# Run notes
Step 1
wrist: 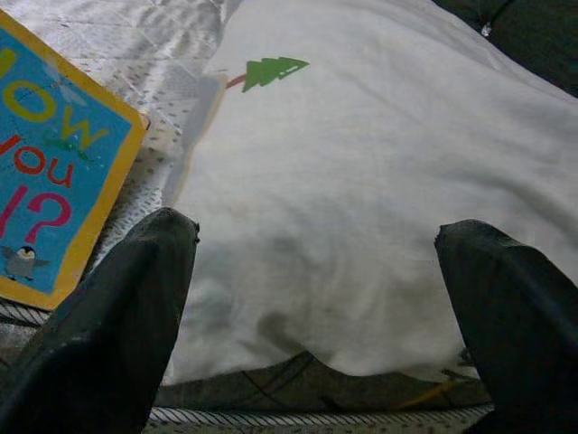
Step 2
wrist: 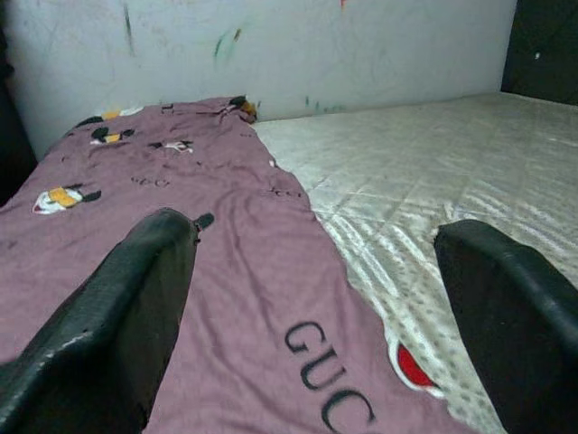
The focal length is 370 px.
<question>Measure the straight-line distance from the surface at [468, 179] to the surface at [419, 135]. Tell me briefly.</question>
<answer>I'd say 35.7 centimetres.</answer>
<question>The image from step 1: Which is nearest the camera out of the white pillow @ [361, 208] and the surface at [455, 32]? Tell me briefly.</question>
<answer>The white pillow @ [361, 208] is nearer.</answer>
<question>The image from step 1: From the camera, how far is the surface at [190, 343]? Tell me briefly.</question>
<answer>Roughly 21.0 centimetres.</answer>
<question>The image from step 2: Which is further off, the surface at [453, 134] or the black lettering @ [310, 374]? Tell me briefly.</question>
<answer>The surface at [453, 134] is farther.</answer>
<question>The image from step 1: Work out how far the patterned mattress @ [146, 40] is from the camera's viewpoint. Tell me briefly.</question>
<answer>Around 54.2 centimetres.</answer>
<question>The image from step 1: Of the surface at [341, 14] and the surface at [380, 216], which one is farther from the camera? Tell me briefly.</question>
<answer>Looks like the surface at [341, 14].</answer>
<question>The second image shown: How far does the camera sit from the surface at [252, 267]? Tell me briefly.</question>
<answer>Its depth is about 51.2 centimetres.</answer>
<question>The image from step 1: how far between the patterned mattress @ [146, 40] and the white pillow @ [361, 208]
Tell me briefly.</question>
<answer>About 49.7 centimetres, straight-line.</answer>
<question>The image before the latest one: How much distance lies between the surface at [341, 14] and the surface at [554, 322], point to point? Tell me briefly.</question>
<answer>The distance is about 28.6 centimetres.</answer>
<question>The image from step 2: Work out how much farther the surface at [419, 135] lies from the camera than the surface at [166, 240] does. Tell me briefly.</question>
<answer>About 102.6 centimetres further away.</answer>
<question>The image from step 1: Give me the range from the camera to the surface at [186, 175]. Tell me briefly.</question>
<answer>Close to 22.4 centimetres.</answer>
